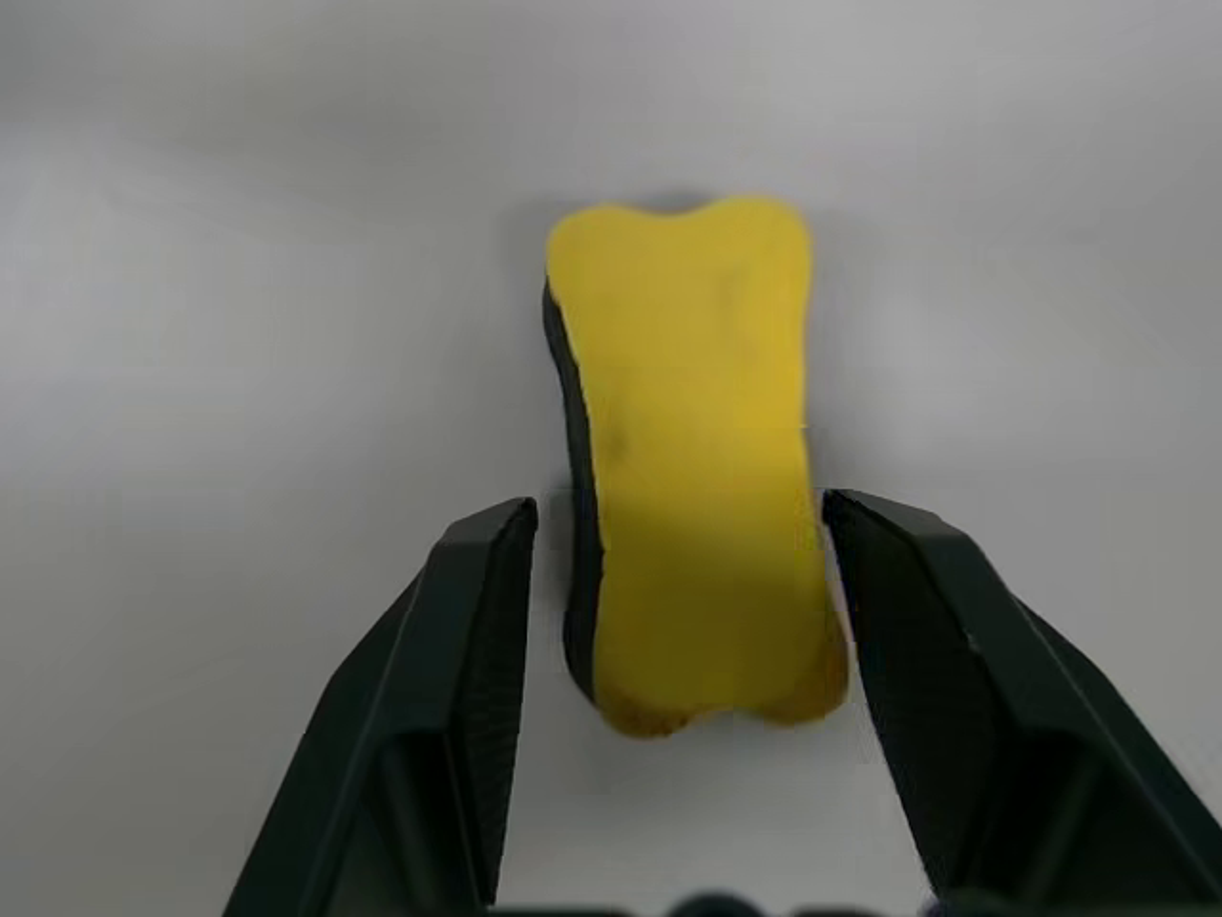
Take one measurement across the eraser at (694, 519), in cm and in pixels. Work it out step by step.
Actual size ≈ 6.7 cm
Edges: (668, 214), (711, 715)
Size in the image = √((711 − 668)² + (715 − 214)²) = 503 px
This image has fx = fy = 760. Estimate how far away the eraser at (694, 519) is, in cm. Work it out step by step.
Depth = focal length × actual size / size in the image = 760 × 6.7 / 503 = 10.1 cm
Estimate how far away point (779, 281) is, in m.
0.10
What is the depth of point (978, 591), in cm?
7.1
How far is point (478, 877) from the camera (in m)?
0.07
